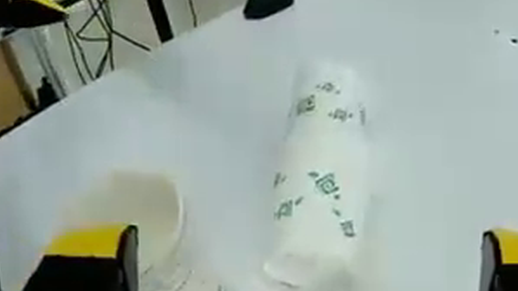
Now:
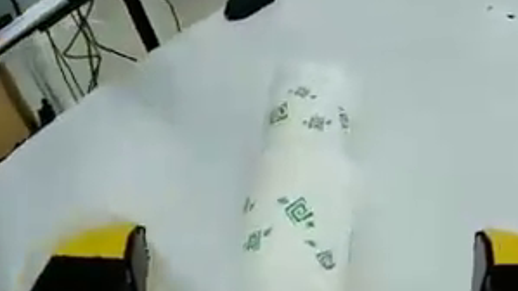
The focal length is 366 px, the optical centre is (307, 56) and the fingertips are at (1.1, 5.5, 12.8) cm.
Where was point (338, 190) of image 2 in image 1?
[358, 175]
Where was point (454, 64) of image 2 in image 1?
[461, 78]
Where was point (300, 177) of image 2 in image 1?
[324, 161]
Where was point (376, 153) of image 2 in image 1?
[387, 150]
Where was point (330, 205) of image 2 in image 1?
[350, 187]
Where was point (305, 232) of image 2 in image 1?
[333, 203]
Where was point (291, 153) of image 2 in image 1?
[316, 140]
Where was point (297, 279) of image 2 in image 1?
[316, 249]
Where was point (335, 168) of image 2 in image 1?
[355, 156]
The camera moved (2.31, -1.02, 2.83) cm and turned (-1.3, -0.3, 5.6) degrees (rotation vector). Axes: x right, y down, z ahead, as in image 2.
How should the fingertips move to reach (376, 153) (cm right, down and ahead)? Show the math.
In image 1: (387, 150)
Lens distortion: small
With the camera's turn undone = (387, 150) rotated by (1.3, 0.3, -5.6) degrees = (397, 133)
Shift in x = 397 - 376 = 21 px
Pixels from centre = 397 - 307 = 90 px
Depth = (focal length * move right - pixels from centre * move ahead) / shift = (366 * 2.31 - 90 * 2.83) / 21 = (845.46 - 254.7) / 21 = 590.76 / 21 = 28.1 cm
Right of the camera: about 5.6 cm
Down from the camera: about 7.7 cm
Offset = (right, down, depth) - fingertips = (5.6, 7.7, 28.1) - (1.1, 5.5, 12.8) = (4.5, 2.2, 15.3) cm
Between the fingers? no
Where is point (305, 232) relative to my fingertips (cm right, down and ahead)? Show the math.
In image 1: (333, 203)
Lens distortion: significant, but it mostly cancels in the depth
With the camera's turn undone = (333, 203) rotated by (1.3, 0.3, -5.6) degrees = (348, 190)
Shift in x = 348 - 305 = 43 px
Pixels from centre = 348 - 307 = 41 px
Depth = (focal length * move right - pixels from centre * move ahead) / shift = (366 * 2.31 - 41 * 2.83) / 43 = (845.46 - 116.03) / 43 = 729.43 / 43 = 17.0 cm
Right of the camera: about -0.1 cm
Down from the camera: about 8.9 cm
Offset = (right, down, depth) - fingertips = (-0.1, 8.9, 17.0) - (1.1, 5.5, 12.8) = (-1.2, 3.4, 4.2) cm
Between the fingers? no
